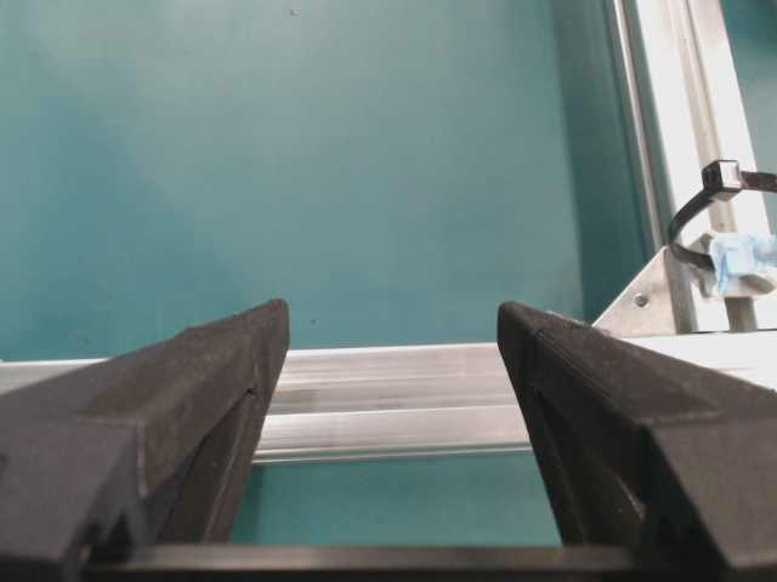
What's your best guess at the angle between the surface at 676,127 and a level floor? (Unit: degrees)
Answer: 3 degrees.
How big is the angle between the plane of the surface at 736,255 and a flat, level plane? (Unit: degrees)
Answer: 3 degrees.
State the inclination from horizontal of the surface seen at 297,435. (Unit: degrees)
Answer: 3 degrees.
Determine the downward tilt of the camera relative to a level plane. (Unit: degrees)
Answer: 72 degrees.
